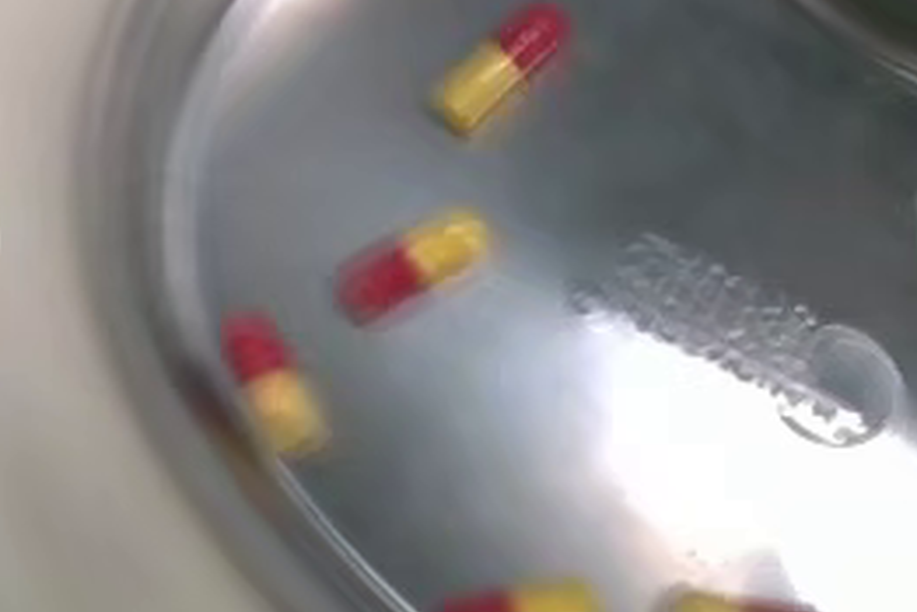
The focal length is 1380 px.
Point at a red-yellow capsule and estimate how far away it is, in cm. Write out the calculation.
Location: (477, 89)
Opposite edges: (443, 118), (560, 12)
Apparent size = √((560 − 443)² + (118 − 12)²) = 158 px
Real size ≈ 2.2 cm
Depth = focal length × real size / apparent size = 1380 × 2.2 / 158 = 19.2 cm
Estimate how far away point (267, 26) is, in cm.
19.6
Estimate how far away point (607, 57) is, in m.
0.188
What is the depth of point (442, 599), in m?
0.162
